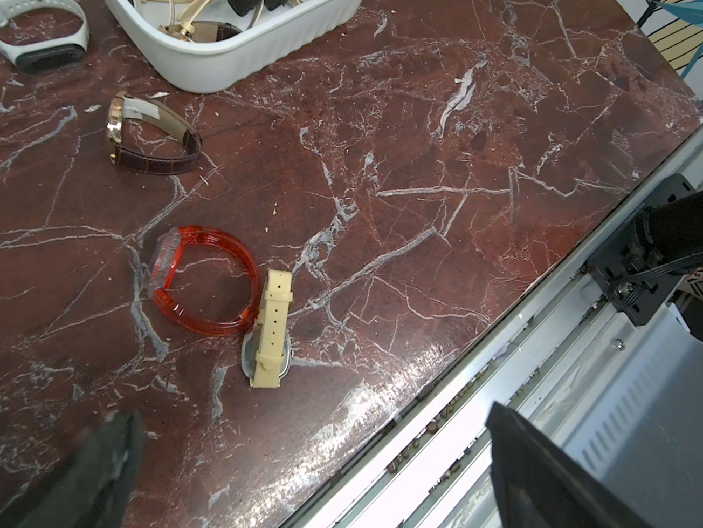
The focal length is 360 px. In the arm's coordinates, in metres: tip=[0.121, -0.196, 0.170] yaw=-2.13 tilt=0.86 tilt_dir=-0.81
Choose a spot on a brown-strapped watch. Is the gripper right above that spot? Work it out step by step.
Brown-strapped watch: at (136, 109)
Going straight down, the gripper lands at: (246, 385)
Error right in the picture ≈ -0.093 m
Error up in the picture ≈ 0.182 m
Picture right, in the arm's axes = (cos(yaw), sin(yaw)) = (cos(-2.13), sin(-2.13)) = (-0.531, -0.848)
Picture up, in the arm's axes = (-sin(yaw), cos(yaw)) = (0.848, -0.531)
Move = error right * picture right + error up * picture up = -0.093 * (-0.531, -0.848) + 0.182 * (0.848, -0.531) = (0.204, -0.018) m
Target = tip + move = (0.121, -0.196) + (0.204, -0.018) = (0.325, -0.214) m
Distance to move = sqrt(0.204^2 + (-0.018)^2) = 0.205 m
Lined up (within 0.02 m)? 0.205 >= 0.02, so no
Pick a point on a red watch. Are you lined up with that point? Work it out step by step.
Red watch: at (193, 235)
Going straight down, the gripper lands at: (246, 385)
Error right in the picture ≈ -0.042 m
Error up in the picture ≈ 0.090 m
Picture right, in the arm's axes = (cos(yaw), sin(yaw)) = (cos(-2.13), sin(-2.13)) = (-0.531, -0.848)
Picture up, in the arm's axes = (-sin(yaw), cos(yaw)) = (0.848, -0.531)
Move = error right * picture right + error up * picture up = -0.042 * (-0.531, -0.848) + 0.090 * (0.848, -0.531) = (0.099, -0.012) m
Target = tip + move = (0.121, -0.196) + (0.099, -0.012) = (0.220, -0.208) m
Distance to move = sqrt(0.099^2 + (-0.012)^2) = 0.100 m
Lined up (within 0.02 m)? 0.100 >= 0.02, so no
